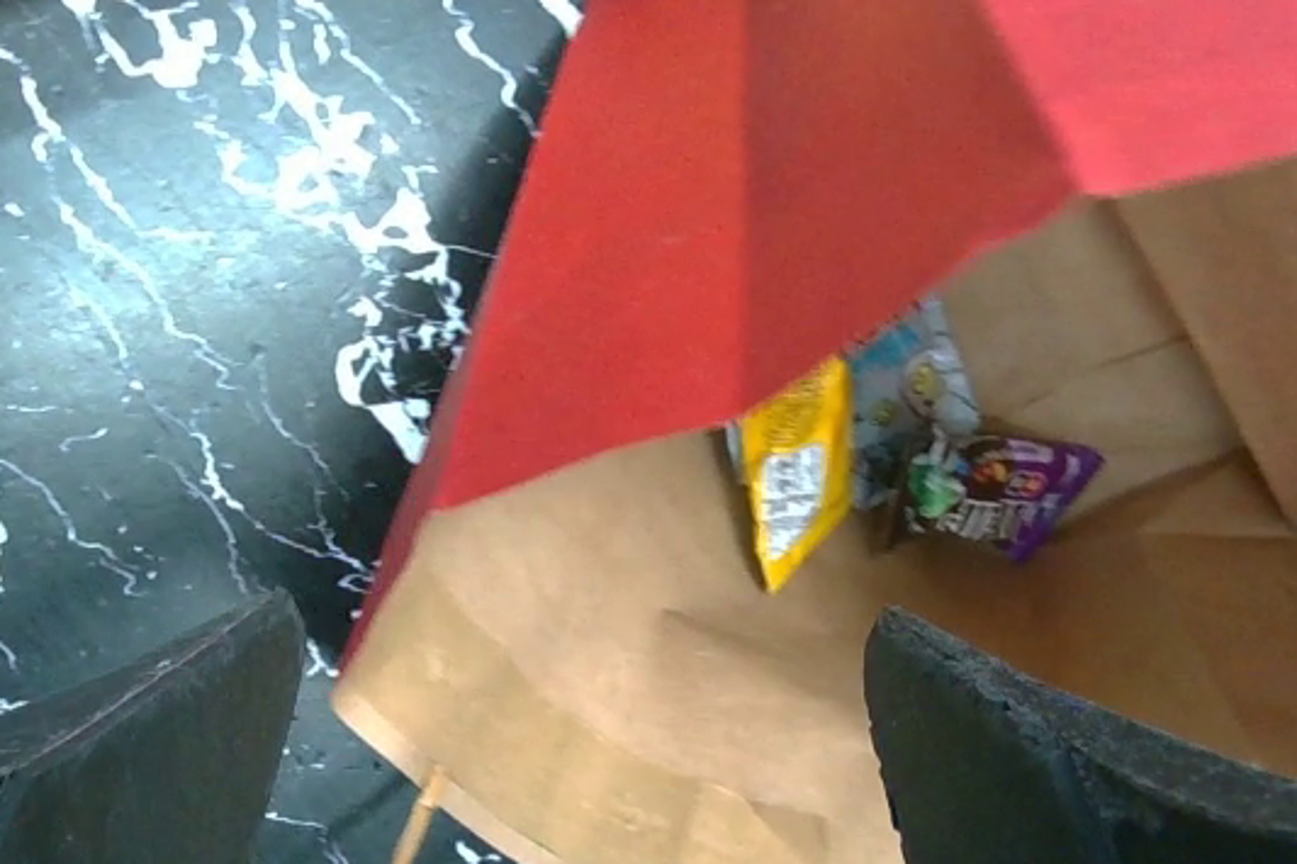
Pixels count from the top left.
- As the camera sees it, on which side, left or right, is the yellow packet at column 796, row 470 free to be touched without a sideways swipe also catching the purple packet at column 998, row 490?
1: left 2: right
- 1: left
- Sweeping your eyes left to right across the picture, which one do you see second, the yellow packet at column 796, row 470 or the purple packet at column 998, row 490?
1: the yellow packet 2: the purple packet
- 2: the purple packet
